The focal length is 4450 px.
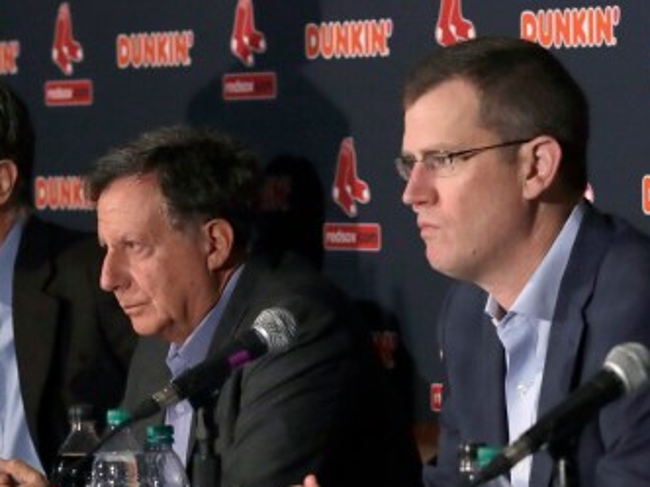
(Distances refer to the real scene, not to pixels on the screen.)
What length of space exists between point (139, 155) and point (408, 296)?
2.22 metres

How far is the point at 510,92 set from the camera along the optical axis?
7.01m

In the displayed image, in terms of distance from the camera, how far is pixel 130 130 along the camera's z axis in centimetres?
1241

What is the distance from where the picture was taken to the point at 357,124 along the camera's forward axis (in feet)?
36.5

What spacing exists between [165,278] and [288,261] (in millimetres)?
247

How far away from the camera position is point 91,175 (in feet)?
28.9

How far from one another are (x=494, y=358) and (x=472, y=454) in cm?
176

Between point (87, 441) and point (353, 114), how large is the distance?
444cm

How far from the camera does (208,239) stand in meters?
8.66

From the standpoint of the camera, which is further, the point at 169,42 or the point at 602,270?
the point at 169,42

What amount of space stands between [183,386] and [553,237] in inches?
46.4

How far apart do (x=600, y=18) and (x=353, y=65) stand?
4.29ft

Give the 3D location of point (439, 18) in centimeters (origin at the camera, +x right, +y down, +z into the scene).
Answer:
(28, -54, 1072)

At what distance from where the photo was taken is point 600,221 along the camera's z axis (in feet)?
22.8

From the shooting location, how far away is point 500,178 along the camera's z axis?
274 inches

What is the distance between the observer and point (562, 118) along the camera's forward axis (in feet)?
23.1

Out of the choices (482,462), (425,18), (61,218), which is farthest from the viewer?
(61,218)

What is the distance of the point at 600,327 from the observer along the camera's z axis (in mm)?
6639

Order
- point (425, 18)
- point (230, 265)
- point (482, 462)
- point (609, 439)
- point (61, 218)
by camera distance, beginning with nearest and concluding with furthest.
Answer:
point (482, 462) → point (609, 439) → point (230, 265) → point (425, 18) → point (61, 218)

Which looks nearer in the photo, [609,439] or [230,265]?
[609,439]

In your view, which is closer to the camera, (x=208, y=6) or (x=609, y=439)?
(x=609, y=439)

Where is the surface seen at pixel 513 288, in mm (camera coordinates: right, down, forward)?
(296, 71, 6979)

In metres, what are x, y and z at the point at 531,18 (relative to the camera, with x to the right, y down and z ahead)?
(0.48, -0.52, 10.26)
